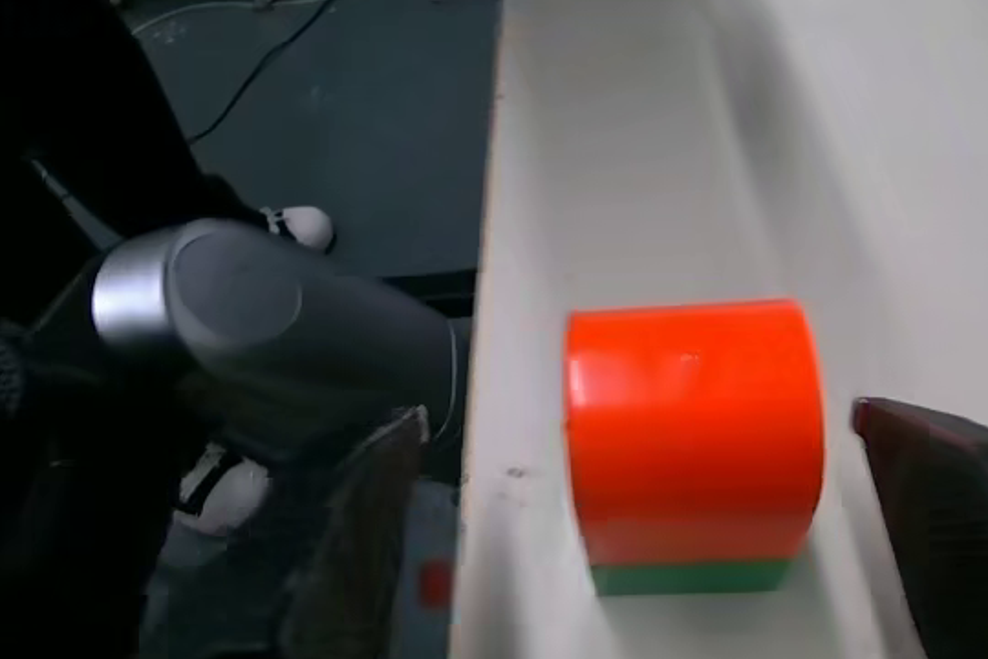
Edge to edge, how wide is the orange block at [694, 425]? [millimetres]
Around 30 millimetres

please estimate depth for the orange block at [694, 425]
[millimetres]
Around 87 millimetres

